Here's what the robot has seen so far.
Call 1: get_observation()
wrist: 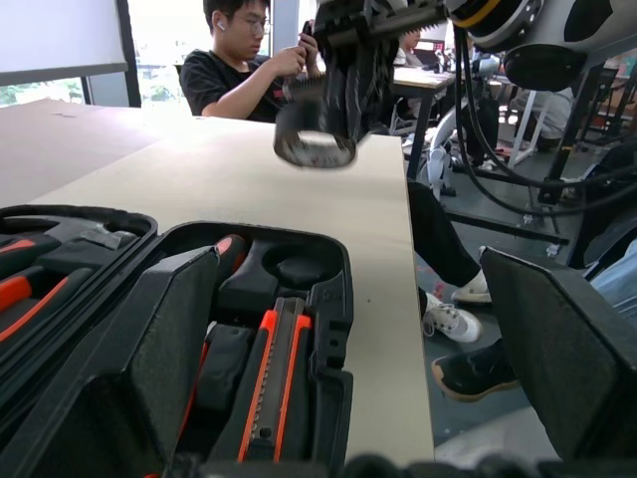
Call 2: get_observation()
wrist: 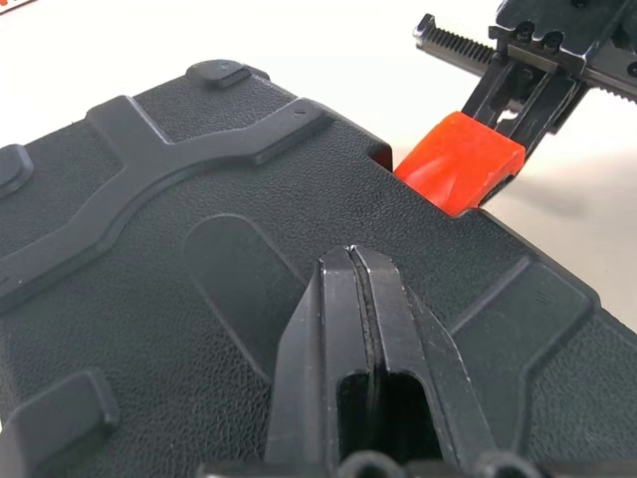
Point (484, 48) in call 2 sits 0.16 m from the camera.
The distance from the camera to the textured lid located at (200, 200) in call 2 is 0.13 m.
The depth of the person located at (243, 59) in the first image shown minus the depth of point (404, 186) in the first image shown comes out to 0.72 m.
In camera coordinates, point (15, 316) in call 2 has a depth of 0.11 m.
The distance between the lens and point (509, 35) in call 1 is 0.29 m.
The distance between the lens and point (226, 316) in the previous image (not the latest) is 0.24 m.
